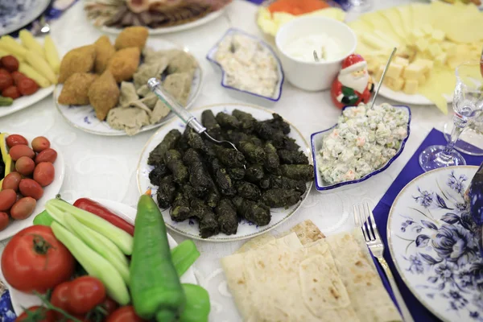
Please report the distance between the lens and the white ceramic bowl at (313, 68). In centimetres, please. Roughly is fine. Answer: Approx. 76 centimetres.
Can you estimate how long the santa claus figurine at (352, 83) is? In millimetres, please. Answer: Approx. 87 millimetres.
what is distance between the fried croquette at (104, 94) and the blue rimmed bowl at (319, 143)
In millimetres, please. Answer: Approx. 348 millimetres.
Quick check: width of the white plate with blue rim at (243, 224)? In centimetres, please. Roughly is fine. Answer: Approx. 23 centimetres.
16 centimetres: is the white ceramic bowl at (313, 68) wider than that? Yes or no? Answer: No.
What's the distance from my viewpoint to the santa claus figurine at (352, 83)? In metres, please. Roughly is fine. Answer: Approx. 0.74 metres.
